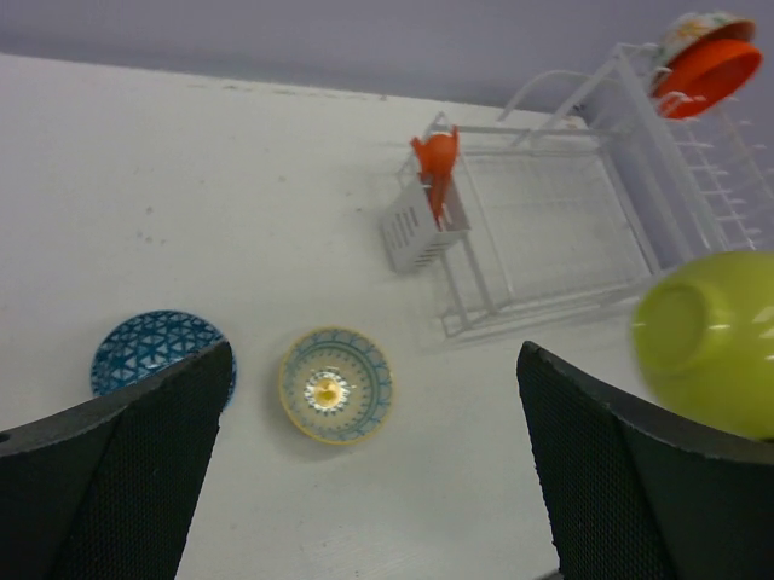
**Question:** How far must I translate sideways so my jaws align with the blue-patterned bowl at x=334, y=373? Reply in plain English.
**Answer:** The lateral offset of the blue-patterned bowl at x=334, y=373 from the gripper fingertips is 5.8 cm to the left.

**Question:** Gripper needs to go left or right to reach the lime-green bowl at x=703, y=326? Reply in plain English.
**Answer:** With the gripper as reference, the lime-green bowl at x=703, y=326 sits to the right.

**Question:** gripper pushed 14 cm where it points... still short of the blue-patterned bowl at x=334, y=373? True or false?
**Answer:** true

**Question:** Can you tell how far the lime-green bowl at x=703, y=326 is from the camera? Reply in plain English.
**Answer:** The lime-green bowl at x=703, y=326 has a depth from the camera of 23.1 cm.

